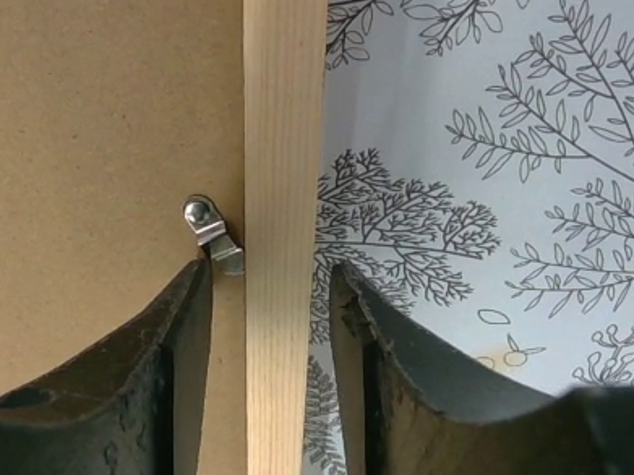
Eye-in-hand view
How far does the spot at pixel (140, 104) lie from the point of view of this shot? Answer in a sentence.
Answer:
The scene depth at the spot at pixel (140, 104) is 133 millimetres.
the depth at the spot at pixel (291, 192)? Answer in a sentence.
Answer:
The spot at pixel (291, 192) lies at roughly 132 millimetres from the camera.
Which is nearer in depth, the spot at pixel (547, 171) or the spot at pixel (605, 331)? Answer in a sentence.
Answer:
Out of the spot at pixel (547, 171) and the spot at pixel (605, 331), closest to the camera is the spot at pixel (547, 171).
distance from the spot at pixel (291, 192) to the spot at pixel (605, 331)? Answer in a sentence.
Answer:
The segment joining the spot at pixel (291, 192) and the spot at pixel (605, 331) has a length of 99 millimetres.
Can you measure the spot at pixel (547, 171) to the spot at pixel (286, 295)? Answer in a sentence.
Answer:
The segment joining the spot at pixel (547, 171) and the spot at pixel (286, 295) has a length of 67 millimetres.
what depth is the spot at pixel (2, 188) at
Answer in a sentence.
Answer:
The spot at pixel (2, 188) sits 144 millimetres from the camera.
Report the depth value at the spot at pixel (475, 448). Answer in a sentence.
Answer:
From the lens, the spot at pixel (475, 448) is about 46 millimetres away.
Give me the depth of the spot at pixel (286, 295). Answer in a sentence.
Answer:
The photo places the spot at pixel (286, 295) at a depth of 146 millimetres.
